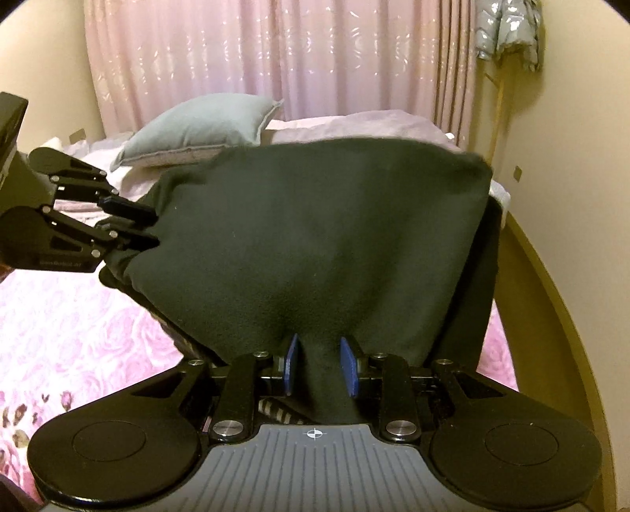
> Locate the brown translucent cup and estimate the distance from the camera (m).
Brown translucent cup not found.
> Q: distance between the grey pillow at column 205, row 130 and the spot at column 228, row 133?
0.07 m.
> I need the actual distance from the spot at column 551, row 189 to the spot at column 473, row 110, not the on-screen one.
0.89 m.
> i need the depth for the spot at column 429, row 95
1.64 m.
